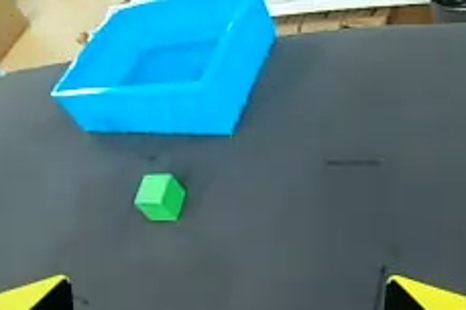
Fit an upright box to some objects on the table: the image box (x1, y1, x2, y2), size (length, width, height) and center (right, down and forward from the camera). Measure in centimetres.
green cube: [134, 173, 185, 222]; [3.4, 3.1, 2.6]; [-6.2, 4.0, 37.5] cm

